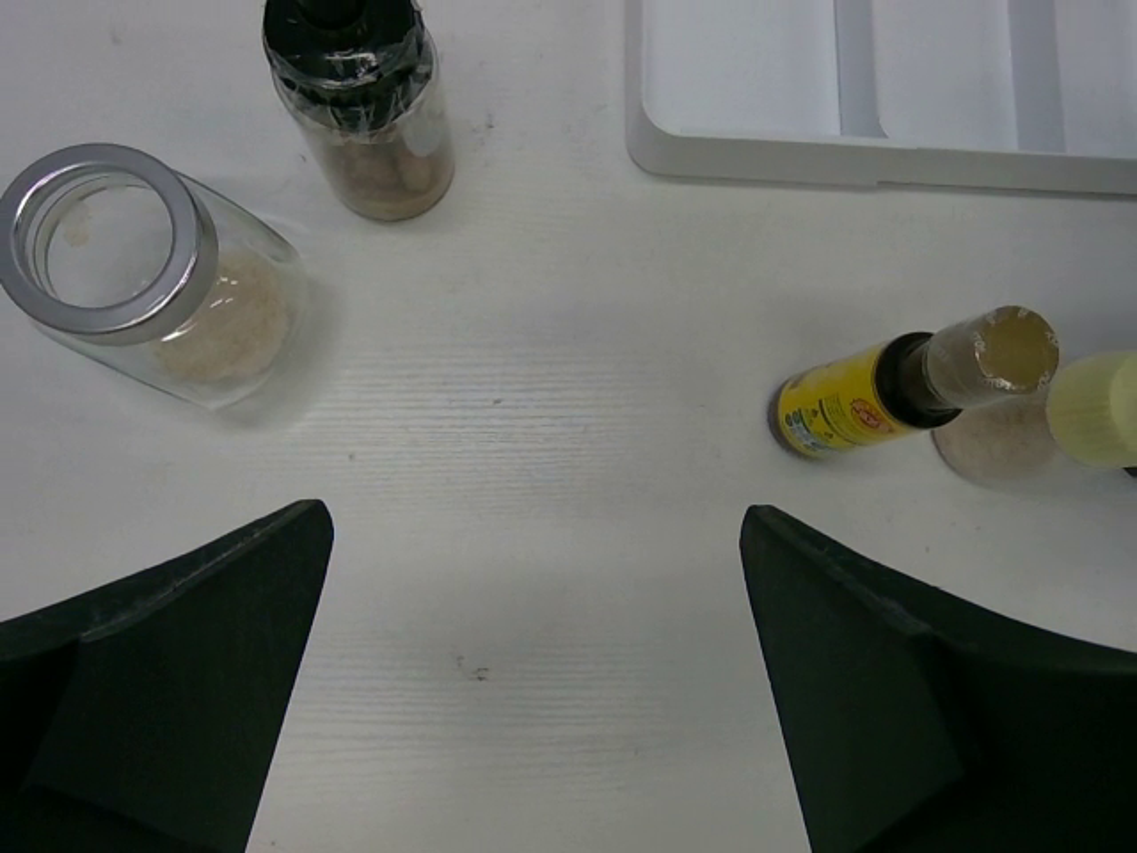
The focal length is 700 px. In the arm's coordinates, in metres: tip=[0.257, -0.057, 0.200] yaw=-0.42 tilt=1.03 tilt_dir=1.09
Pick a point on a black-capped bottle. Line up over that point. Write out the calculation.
Black-capped bottle: pixel (363, 107)
Spot straight below the gripper: (509, 530)
Offset right in the image ≈ -0.058 m
Offset up in the image ≈ 0.149 m
Image right, in the arm's axes = (cos(yaw), sin(yaw)) = (cos(-0.42), sin(-0.42)) = (0.913, -0.408)
Image up, in the arm's axes = (-sin(yaw), cos(yaw)) = (0.408, 0.913)
Move = offset right * image right + offset up * image up = -0.058 * (0.913, -0.408) + 0.149 * (0.408, 0.913) = (0.008, 0.160) m
Target = tip + move = (0.257, -0.057) + (0.008, 0.160) = (0.265, 0.103) m
Length of the move = sqrt(0.008^2 + 0.160^2) = 0.160 m
Lined up before the move (within 0.02 m)? 0.160 >= 0.02, so no
